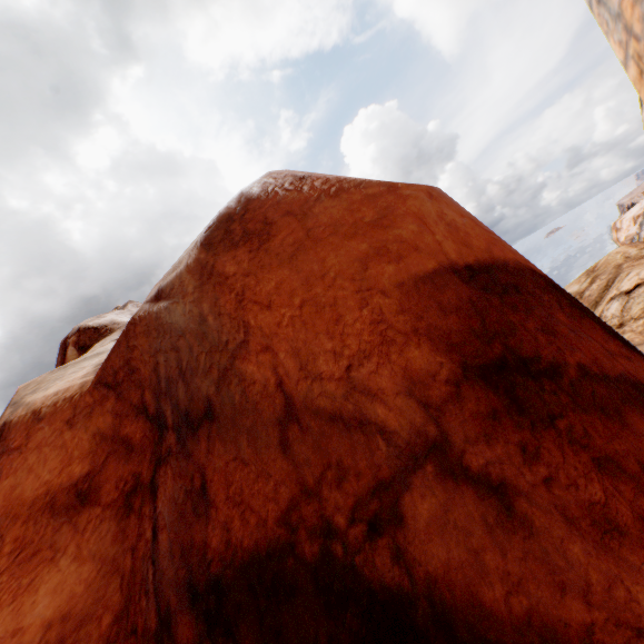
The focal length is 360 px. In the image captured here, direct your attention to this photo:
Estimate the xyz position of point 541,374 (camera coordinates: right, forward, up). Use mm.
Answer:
(844, 1356, -198)

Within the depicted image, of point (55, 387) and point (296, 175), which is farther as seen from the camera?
point (55, 387)

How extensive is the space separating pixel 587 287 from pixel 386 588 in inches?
657

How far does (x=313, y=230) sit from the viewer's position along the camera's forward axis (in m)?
2.08

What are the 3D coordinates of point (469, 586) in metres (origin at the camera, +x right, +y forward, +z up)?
(0.52, 1.26, -0.92)

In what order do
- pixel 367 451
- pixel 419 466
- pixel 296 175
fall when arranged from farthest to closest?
pixel 296 175 > pixel 367 451 > pixel 419 466

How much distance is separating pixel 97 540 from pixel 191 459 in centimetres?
184

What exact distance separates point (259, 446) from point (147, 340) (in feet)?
5.31

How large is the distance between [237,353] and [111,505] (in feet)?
7.71

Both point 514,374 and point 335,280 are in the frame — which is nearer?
point 514,374

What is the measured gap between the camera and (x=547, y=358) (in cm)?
139

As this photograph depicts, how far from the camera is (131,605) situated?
8.69 feet

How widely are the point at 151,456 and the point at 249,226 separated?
219 cm

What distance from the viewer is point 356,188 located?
2.24 m

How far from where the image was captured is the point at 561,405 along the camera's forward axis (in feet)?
4.15

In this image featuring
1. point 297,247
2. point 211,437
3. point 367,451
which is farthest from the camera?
point 211,437

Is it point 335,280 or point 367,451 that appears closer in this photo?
point 367,451

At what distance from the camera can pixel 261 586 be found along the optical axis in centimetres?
183

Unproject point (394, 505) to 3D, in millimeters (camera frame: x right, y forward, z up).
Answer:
(301, 1482, -754)

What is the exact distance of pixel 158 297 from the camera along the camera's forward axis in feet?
10.1

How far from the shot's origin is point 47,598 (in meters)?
3.22

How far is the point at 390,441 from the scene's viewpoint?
153 centimetres

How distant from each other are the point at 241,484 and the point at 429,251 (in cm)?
165
